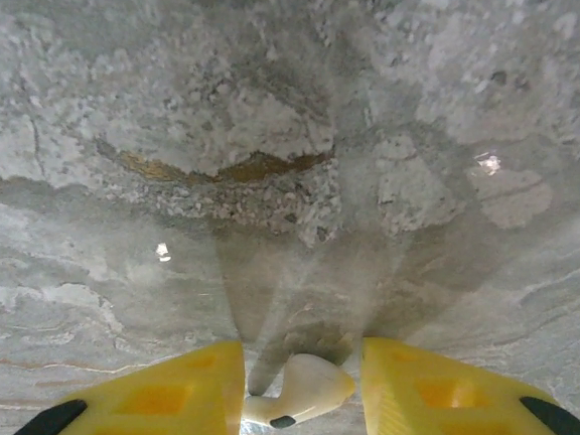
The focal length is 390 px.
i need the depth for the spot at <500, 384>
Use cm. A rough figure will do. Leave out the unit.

7

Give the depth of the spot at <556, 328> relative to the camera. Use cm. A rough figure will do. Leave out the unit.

8

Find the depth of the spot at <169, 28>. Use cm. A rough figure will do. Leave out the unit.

6

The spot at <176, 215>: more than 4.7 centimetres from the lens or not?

Yes

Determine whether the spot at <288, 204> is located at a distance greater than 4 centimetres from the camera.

Yes

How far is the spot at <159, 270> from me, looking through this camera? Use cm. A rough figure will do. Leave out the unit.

8

